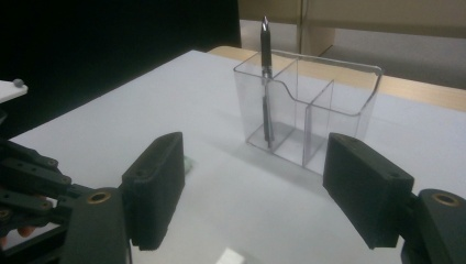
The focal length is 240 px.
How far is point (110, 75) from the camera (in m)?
0.828
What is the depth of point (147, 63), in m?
0.930
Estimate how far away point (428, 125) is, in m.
0.288
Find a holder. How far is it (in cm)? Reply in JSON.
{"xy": [307, 110], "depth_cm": 20.9}
